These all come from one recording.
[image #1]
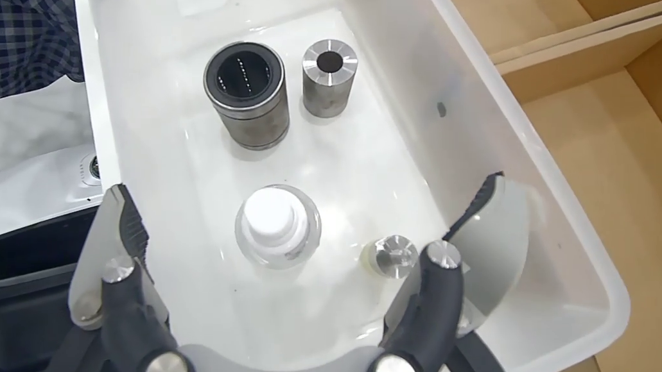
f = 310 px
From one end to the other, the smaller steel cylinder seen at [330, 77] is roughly 5.9 centimetres.
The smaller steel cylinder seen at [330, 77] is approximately 3.6 centimetres in width.
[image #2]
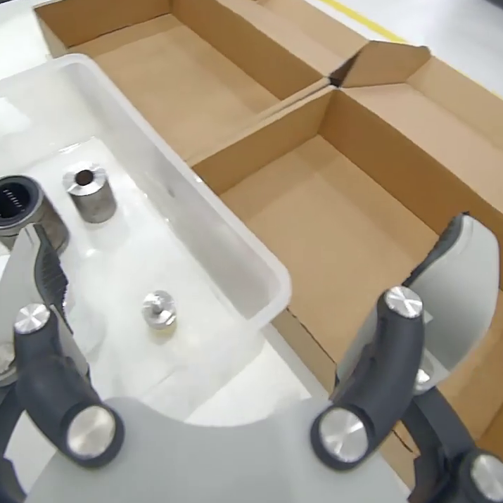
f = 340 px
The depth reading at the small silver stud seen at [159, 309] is 24.9 centimetres.
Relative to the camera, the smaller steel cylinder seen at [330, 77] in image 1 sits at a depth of 20.8 centimetres.
